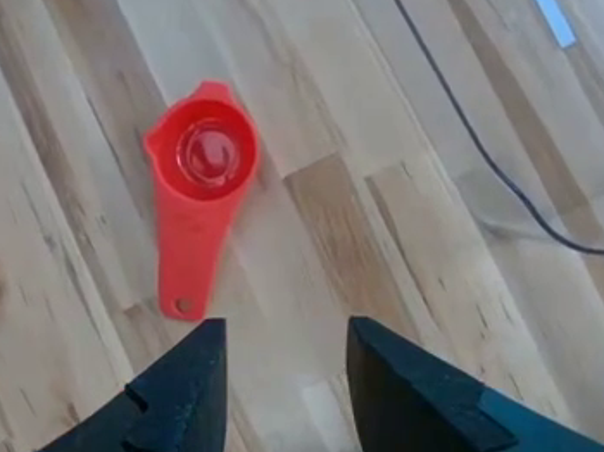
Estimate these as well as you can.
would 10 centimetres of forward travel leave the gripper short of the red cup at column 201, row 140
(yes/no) Yes
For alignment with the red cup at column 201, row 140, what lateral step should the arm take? 3.4 centimetres to the left
